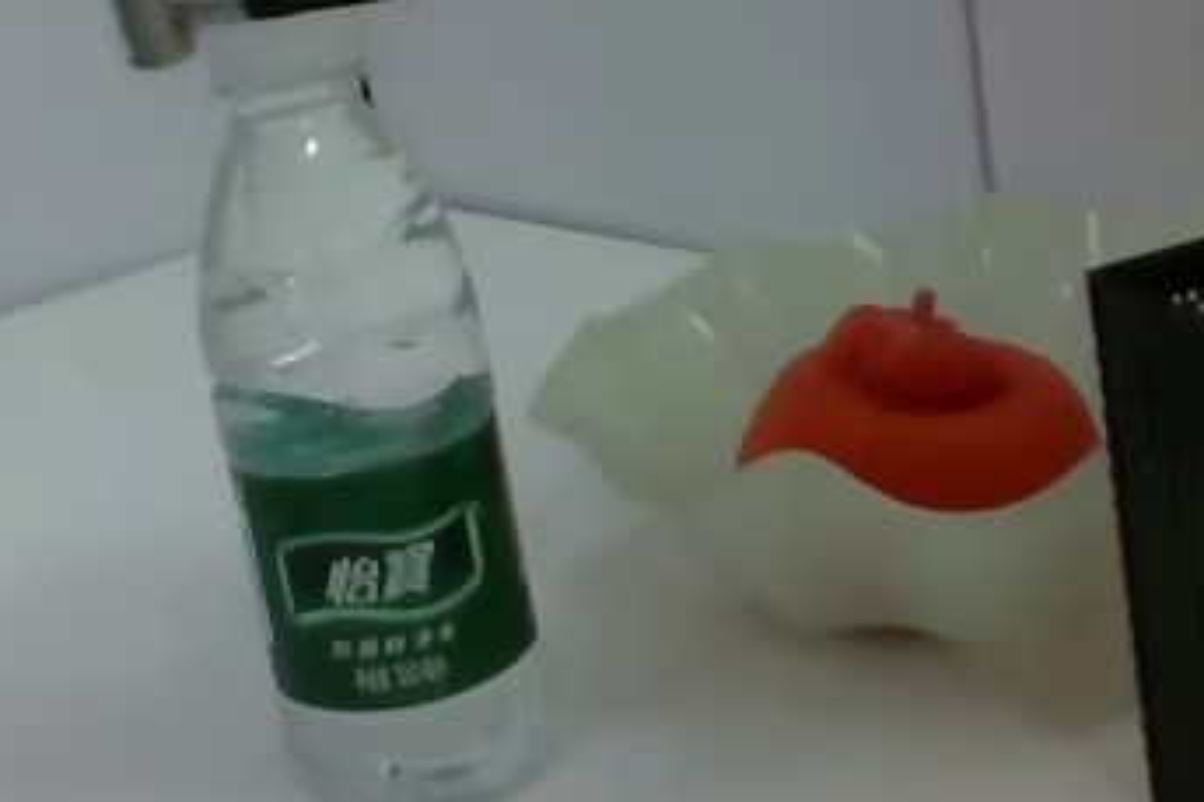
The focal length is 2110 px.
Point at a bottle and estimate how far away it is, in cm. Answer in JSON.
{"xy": [344, 337], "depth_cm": 42.1}
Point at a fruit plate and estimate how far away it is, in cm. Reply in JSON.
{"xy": [652, 390], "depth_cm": 56.4}
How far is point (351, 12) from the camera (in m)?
0.418
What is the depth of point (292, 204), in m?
0.422
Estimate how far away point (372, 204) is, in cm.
42.3
